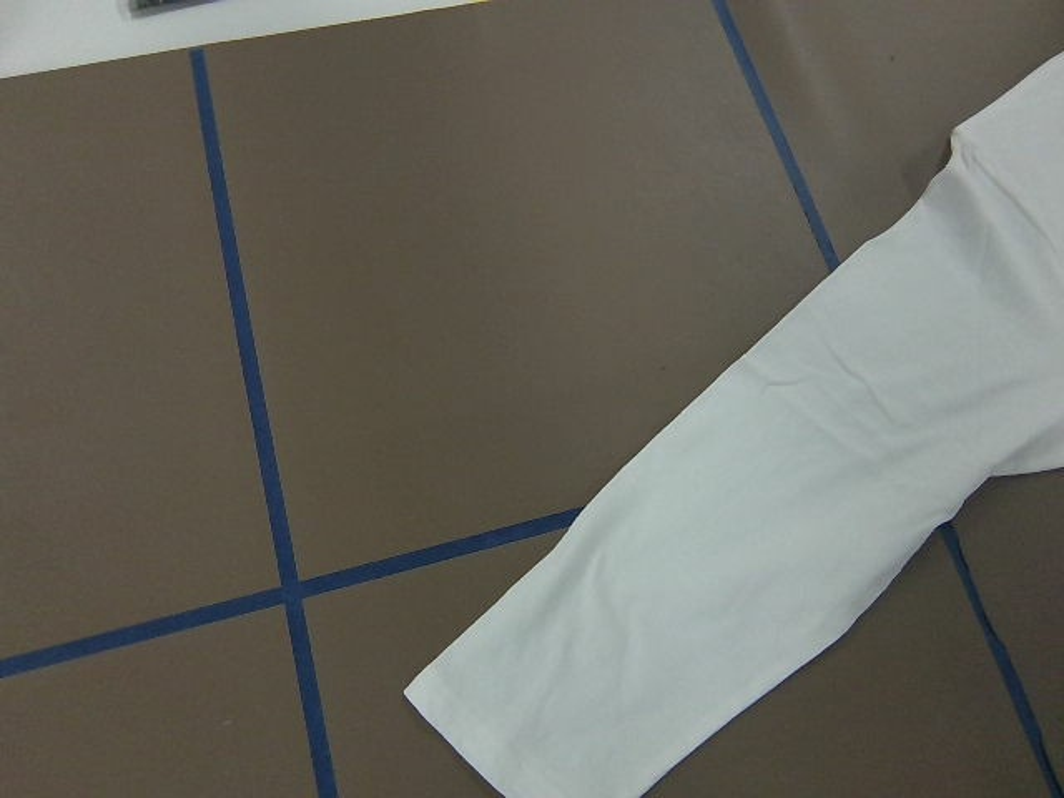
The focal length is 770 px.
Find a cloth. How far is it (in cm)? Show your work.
Location: (737, 547)
Endpoints: (726, 370), (911, 552)
Span in the image = sqrt((911 - 726)^2 + (552 - 370)^2) = 260 px
Actual span: about 15.8 cm
Depth = focal length * actual span / span in the image = 770 * 15.8 / 260 = 46.8 cm
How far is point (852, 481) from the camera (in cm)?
49.2
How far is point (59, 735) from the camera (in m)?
0.41
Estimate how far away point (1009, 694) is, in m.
0.46
